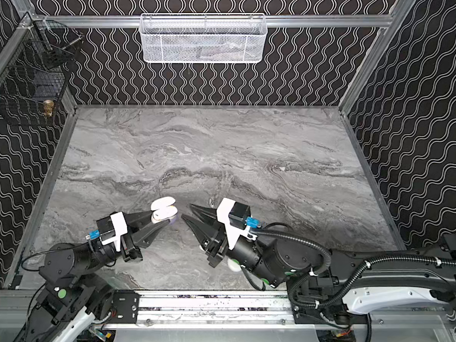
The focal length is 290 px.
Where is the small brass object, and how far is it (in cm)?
(48, 104), 83.4 cm
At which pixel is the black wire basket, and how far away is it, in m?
(37, 65), 1.018 m
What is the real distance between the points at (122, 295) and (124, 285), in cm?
3.0
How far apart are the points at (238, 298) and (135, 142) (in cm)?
63.8
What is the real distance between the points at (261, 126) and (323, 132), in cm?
24.5
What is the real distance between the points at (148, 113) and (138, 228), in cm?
68.4
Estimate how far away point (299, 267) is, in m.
0.424
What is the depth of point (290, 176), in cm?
101.8
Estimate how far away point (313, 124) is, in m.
1.175
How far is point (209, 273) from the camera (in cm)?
81.5
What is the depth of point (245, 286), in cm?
79.9
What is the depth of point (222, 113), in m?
1.206
